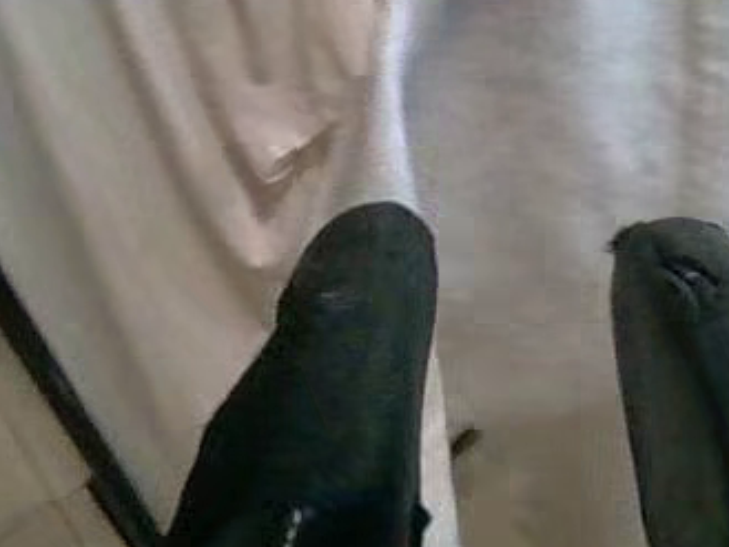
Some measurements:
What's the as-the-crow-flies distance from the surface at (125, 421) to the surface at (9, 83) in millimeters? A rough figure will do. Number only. 319
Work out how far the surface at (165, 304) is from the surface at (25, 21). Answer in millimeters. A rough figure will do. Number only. 230
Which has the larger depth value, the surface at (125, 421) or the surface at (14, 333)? surface at (125, 421)
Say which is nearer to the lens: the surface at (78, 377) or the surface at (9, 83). surface at (9, 83)
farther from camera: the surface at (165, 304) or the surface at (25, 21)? surface at (165, 304)
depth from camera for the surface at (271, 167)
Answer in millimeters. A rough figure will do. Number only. 571
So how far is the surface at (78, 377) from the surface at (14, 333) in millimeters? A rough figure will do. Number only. 86
